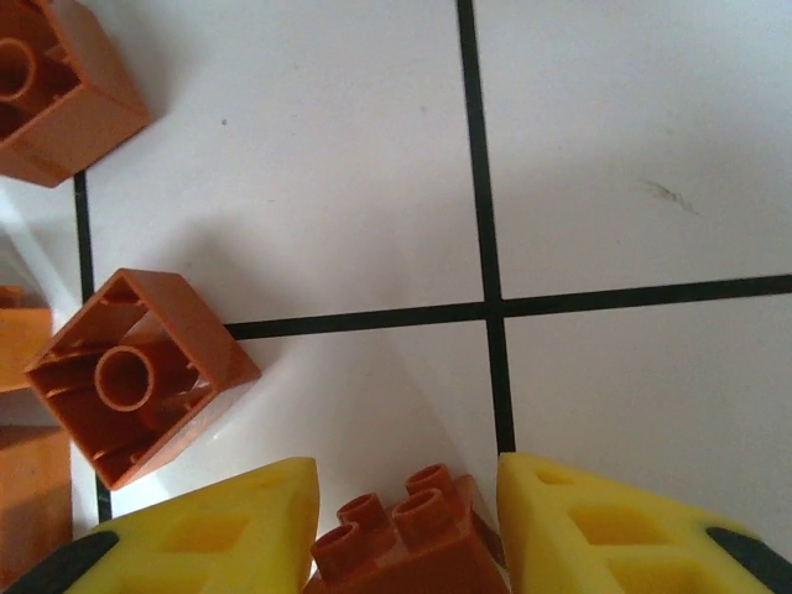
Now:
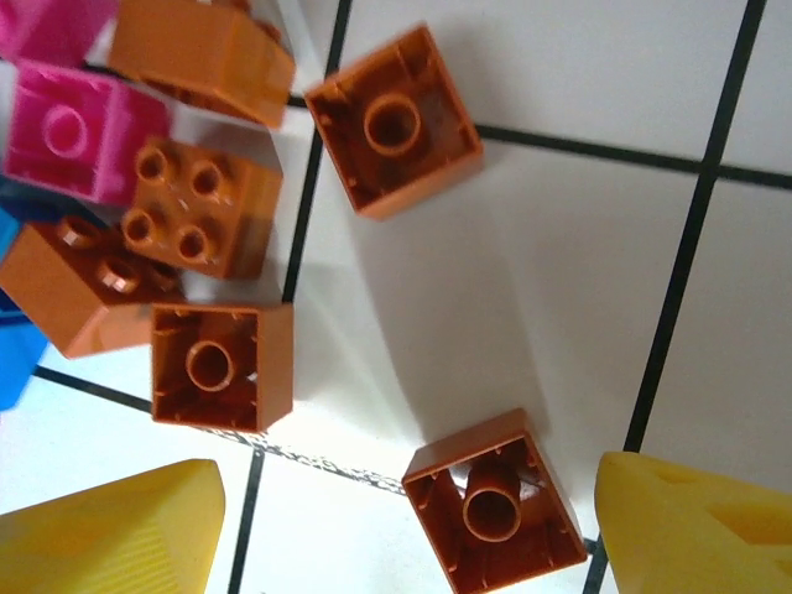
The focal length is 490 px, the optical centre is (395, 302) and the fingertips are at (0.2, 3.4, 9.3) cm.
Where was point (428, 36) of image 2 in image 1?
[131, 280]
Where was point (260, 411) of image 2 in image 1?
out of view
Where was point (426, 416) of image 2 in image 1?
out of view
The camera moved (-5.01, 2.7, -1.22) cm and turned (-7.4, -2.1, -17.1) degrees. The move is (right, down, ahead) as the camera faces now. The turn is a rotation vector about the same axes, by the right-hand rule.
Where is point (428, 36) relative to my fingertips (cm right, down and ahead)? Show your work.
Same point in image 1: (131, 280)
Lens distortion: small
Corrected for the turn = (131, 280) rotated by (7.4, 2.1, 17.1) degrees = (175, 143)
Shift in x = 175 − 428 = -253 px
Pixels from centre = 175 − 395 = -220 px
Depth = (focal length × move right − pixels from centre × move ahead) ÷ shift = (490 × (-5.01) − (-220) × (-1.22)) ÷ (-253) = (-2454.9 − 268.4) ÷ (-253) = -2723.3 ÷ (-253) = 10.8 cm
Right of the camera = (x − centre x) × depth ÷ focal length = (428 − 395) × 10.8 ÷ 490 = 0.7 cm
Down from the camera = (y − centre y) × depth ÷ focal length = (36 − 302) × 10.8 ÷ 490 = -5.9 cm
From the fingertips = (right, down, depth) − fingertips = (0.7, -5.9, 10.8) − (0.2, 3.4, 9.3) = (0.5, -9.3, 1.5) cm
Between the fingers? no
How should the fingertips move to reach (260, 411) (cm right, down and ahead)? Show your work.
Same point in image 1: out of view, so can't triangulate
Depth by eye ≈ 12.0 cm
Right of the camera = (x − centre x) × depth ÷ focal length = (260 − 395) × 12.0 ÷ 490 = -3.3 cm
Down from the camera = (y − centre y) × depth ÷ focal length = (411 − 302) × 12.0 ÷ 490 = 2.7 cm
From the fingertips = (right, down, depth) − fingertips = (-3.3, 2.7, 12.0) − (0.2, 3.4, 9.3) = (-3.5, -0.7, 2.7) cm
Between the fingers? no
